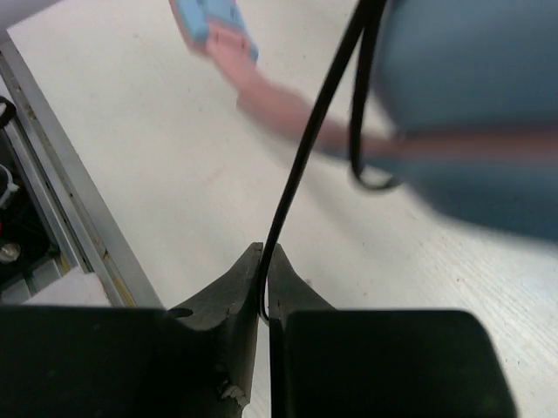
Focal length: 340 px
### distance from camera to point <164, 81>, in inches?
15.5 inches

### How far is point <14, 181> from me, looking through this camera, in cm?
34.5 centimetres

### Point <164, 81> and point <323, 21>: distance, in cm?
20.3 centimetres

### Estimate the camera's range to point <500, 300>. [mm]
252 millimetres

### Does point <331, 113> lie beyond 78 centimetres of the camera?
nope

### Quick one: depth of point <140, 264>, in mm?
299 millimetres

